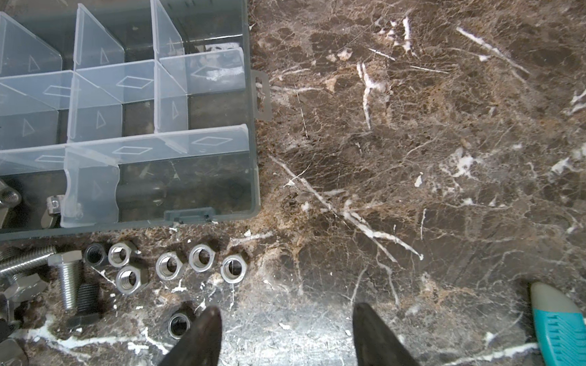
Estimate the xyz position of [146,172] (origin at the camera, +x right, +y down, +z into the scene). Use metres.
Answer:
(-0.152, -0.010, 0.234)

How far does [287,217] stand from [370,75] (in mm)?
165

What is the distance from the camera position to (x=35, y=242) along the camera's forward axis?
225 mm

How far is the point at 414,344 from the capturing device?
7.97 inches

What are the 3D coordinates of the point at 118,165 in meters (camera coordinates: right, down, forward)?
(-0.178, -0.017, 0.229)

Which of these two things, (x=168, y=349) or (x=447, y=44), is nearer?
(x=168, y=349)

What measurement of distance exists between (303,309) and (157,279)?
0.14m

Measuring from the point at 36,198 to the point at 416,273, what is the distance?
0.39m

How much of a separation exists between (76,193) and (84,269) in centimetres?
8.8

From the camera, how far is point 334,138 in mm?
236

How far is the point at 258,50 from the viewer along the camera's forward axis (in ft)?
0.84

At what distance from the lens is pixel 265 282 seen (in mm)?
214

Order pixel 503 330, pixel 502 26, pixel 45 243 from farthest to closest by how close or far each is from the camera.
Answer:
1. pixel 502 26
2. pixel 45 243
3. pixel 503 330

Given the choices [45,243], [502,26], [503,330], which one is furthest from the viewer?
[502,26]

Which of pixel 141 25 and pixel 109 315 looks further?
pixel 141 25

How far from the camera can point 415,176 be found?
227 millimetres

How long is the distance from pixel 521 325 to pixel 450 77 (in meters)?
0.23

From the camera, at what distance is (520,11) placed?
0.26m

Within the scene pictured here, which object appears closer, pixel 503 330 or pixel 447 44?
pixel 503 330

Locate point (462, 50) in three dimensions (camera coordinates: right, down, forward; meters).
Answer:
(0.180, -0.131, 0.249)

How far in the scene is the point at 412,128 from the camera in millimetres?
236

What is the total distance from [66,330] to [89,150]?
16.6 centimetres

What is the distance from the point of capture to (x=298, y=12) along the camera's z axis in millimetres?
262
